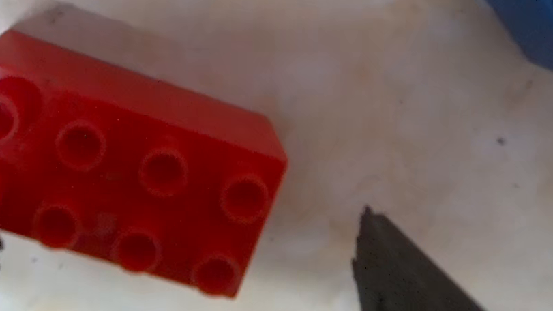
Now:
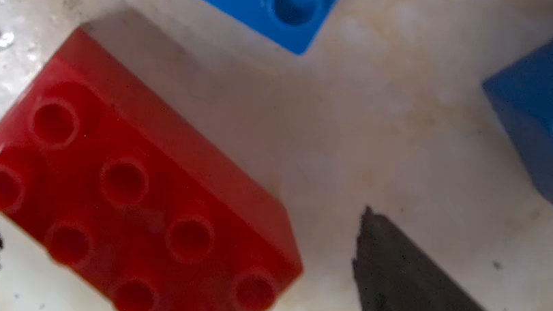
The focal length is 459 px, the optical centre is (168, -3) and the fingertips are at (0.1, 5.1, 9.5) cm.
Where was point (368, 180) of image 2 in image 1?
[363, 76]
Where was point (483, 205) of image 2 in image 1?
[478, 83]
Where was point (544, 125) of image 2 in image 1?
out of view
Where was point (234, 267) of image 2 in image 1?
[219, 183]
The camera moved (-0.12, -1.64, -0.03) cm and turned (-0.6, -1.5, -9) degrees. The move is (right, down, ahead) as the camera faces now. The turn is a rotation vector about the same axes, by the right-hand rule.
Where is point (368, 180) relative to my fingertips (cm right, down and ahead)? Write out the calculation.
In image 1: (363, 76)
Lens distortion: small, but non-square pixels can throw off triangulation
Depth ≈ 10.8 cm
Right of the camera ≈ 4.7 cm
Down from the camera ≈ 4.0 cm
Offset = (right, down, depth) - fingertips = (4.7, 4.0, 10.8) - (0.1, 5.1, 9.5) = (4.6, -1.1, 1.3) cm
Would the fingertips close on that exact spot? no
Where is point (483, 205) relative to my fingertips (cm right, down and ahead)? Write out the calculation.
In image 1: (478, 83)
Lens distortion: small, but non-square pixels can throw off triangulation
Depth ≈ 10.8 cm
Right of the camera ≈ 7.4 cm
Down from the camera ≈ 4.6 cm
Offset = (right, down, depth) - fingertips = (7.4, 4.6, 10.8) - (0.1, 5.1, 9.5) = (7.3, -0.5, 1.3) cm
Would the fingertips close on that exact spot? no
